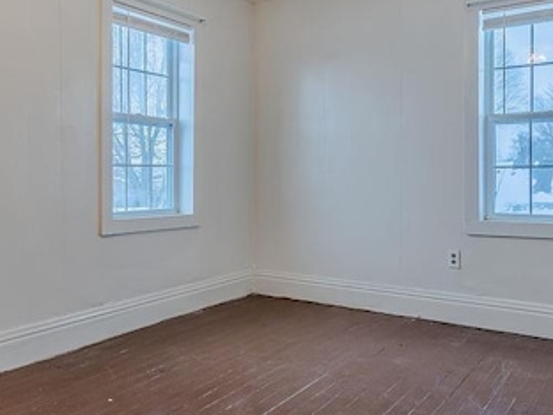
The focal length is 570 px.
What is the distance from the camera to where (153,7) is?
396cm

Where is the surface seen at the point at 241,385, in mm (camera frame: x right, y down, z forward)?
(-169, 897, 2925)

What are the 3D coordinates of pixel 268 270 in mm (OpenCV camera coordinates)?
(-59, 534, 4905)

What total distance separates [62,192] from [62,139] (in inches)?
12.4

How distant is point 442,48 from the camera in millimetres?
3900

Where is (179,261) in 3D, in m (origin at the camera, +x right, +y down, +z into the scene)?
(-0.70, 0.39, 4.25)

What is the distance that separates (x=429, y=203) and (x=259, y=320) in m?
1.48

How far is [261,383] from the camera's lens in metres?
2.95

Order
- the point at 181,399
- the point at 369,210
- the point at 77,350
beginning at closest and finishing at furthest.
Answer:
the point at 181,399
the point at 77,350
the point at 369,210

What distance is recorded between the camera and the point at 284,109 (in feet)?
15.6

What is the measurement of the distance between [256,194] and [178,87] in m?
1.17

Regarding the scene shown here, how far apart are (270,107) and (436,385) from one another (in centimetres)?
276

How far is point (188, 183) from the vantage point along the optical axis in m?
4.32

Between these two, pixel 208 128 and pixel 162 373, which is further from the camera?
pixel 208 128

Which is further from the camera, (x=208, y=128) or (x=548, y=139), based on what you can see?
(x=208, y=128)

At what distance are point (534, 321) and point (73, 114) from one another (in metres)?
3.17

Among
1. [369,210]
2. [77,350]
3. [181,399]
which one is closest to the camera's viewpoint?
[181,399]

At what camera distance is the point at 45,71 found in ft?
10.8

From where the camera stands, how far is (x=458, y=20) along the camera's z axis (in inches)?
150

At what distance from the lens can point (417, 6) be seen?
13.1 feet

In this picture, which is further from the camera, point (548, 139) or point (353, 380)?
point (548, 139)

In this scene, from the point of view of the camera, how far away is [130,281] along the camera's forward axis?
3.87m

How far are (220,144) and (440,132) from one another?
1724 mm
